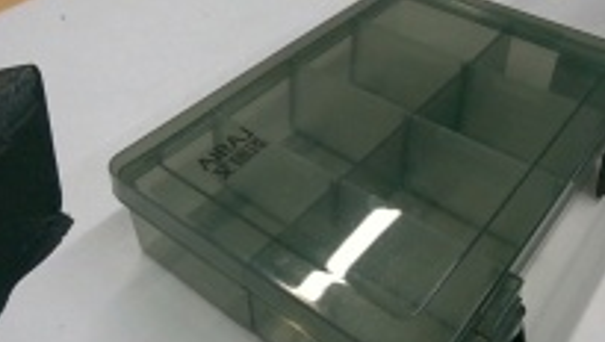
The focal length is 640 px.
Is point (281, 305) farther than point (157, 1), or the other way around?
point (157, 1)

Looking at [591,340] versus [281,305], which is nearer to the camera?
[281,305]

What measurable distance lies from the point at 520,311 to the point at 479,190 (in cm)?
6.1

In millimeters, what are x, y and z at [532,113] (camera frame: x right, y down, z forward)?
(100, -25, 275)

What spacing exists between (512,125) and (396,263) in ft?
0.38

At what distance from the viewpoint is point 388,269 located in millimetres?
199

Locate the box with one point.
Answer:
(391, 190)

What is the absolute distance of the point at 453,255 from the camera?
0.20 m

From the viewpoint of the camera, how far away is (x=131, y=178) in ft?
0.76

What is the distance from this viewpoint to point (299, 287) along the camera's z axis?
195 millimetres

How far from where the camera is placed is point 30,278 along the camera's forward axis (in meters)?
0.25

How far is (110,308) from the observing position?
243 millimetres

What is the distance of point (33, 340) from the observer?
0.23 meters

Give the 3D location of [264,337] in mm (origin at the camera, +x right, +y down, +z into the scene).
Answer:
(-13, 57, 226)

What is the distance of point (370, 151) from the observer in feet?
0.80

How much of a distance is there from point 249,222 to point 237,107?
70 mm

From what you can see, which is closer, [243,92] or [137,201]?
[137,201]

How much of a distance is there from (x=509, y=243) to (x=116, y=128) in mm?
200
